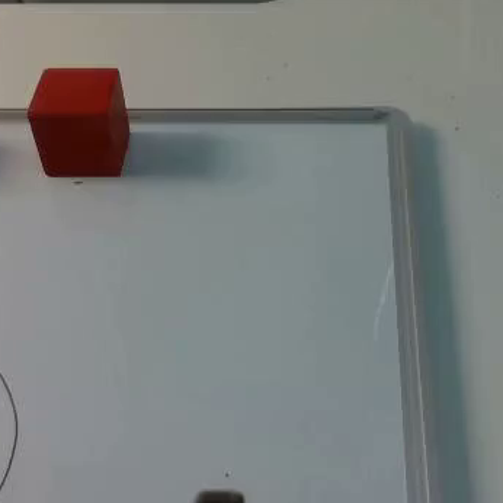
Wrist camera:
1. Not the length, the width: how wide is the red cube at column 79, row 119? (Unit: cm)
6.4
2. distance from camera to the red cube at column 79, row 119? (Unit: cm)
54.7
